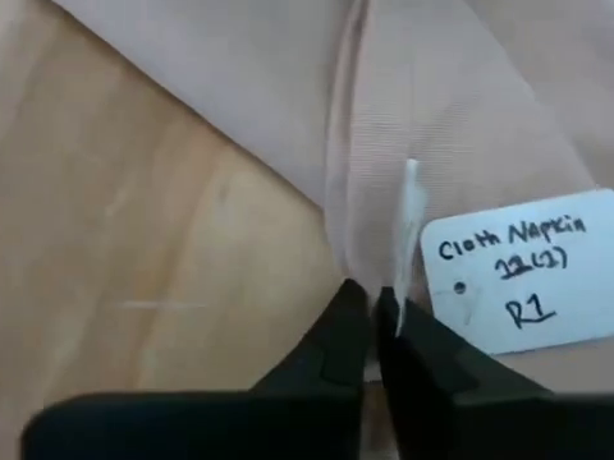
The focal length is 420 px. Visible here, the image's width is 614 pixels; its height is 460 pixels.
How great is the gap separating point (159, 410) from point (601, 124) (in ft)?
0.42

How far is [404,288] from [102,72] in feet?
0.28

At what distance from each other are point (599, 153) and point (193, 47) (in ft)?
0.36

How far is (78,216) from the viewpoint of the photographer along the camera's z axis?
0.09 m

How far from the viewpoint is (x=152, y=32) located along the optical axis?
9.9cm

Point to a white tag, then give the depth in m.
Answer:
(534, 267), 0.097 m

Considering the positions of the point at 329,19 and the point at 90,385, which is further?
the point at 329,19

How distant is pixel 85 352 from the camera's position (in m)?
0.09

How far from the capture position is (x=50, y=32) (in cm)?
9.4

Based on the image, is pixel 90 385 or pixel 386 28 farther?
pixel 386 28

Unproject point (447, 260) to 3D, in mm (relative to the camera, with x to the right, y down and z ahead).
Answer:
(33, 7, 96)

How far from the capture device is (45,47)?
0.09 meters

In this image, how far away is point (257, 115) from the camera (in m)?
0.10

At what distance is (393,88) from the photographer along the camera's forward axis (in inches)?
4.19

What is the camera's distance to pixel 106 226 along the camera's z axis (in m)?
0.09

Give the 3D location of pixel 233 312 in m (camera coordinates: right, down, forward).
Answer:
(-0.017, 0.019, 0.097)
